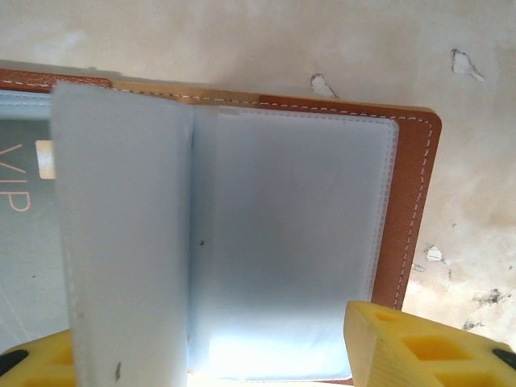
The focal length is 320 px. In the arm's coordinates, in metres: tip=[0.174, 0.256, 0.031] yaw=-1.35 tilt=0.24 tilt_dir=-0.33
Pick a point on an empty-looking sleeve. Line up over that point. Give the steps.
Empty-looking sleeve: at (290, 243)
Where the gripper would land: (256, 299)
Error right in the image ≈ 0.010 m
Error up in the image ≈ 0.019 m
Image right, in the arm's axes = (cos(yaw), sin(yaw)) = (cos(-1.35), sin(-1.35)) = (0.219, -0.976)
Image up, in the arm's axes = (-sin(yaw), cos(yaw)) = (0.976, 0.219)
Move = error right × image right + error up × image up = 0.010 × (0.219, -0.976) + 0.019 × (0.976, 0.219) = (0.021, -0.006) m
Goal = tip + move = (0.174, 0.256) + (0.021, -0.006) = (0.195, 0.250) m
Length of the move = √(0.021² + (-0.006)²) = 0.022 m
Lined up before the move (within 0.02 m)? 0.022 ≥ 0.02, so no
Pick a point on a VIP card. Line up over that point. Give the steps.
VIP card: at (20, 194)
Where the gripper would land: (256, 299)
Error right in the image ≈ -0.069 m
Error up in the image ≈ 0.036 m
Image right, in the arm's axes = (cos(yaw), sin(yaw)) = (cos(-1.35), sin(-1.35)) = (0.219, -0.976)
Image up, in the arm's axes = (-sin(yaw), cos(yaw)) = (0.976, 0.219)
Move = error right × image right + error up × image up = -0.069 × (0.219, -0.976) + 0.036 × (0.976, 0.219) = (0.020, 0.075) m
Goal = tip + move = (0.174, 0.256) + (0.020, 0.075) = (0.194, 0.331) m
Length of the move = √(0.020² + 0.075²) = 0.078 m
Lined up before the move (within 0.02 m)? 0.078 ≥ 0.02, so no
